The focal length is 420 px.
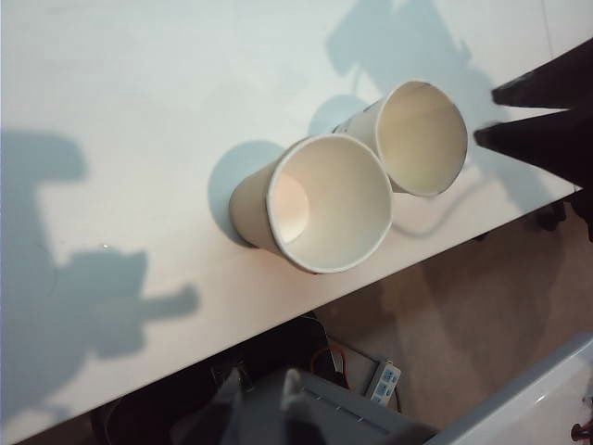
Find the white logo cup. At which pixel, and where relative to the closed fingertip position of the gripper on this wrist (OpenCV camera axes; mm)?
[416, 136], offset (91, -101, 211)

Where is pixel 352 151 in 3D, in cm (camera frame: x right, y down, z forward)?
(2.7, -4.0, 23.3)

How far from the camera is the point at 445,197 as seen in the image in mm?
390

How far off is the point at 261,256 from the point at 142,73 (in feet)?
0.47

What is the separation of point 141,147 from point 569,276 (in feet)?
6.93

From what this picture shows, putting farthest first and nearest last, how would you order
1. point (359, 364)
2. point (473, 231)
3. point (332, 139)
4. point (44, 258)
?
1. point (359, 364)
2. point (473, 231)
3. point (44, 258)
4. point (332, 139)

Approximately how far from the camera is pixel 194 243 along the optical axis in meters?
0.28

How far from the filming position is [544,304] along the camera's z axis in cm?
182.5

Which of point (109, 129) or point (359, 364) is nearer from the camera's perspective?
point (109, 129)

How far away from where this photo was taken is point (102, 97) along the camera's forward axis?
258 millimetres

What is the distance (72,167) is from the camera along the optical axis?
251mm

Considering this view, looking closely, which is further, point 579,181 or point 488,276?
point 488,276

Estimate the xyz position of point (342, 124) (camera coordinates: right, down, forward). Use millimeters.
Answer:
(28, -73, 311)

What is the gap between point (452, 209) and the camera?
0.39m

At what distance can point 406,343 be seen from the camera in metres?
1.46

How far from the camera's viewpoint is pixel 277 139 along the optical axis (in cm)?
31.2

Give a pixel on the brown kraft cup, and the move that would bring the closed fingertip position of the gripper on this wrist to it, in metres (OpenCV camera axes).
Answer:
(314, 207), offset (0.017, -0.050, 0.208)

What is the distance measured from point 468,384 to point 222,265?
1.60m

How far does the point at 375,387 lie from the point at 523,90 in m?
1.28
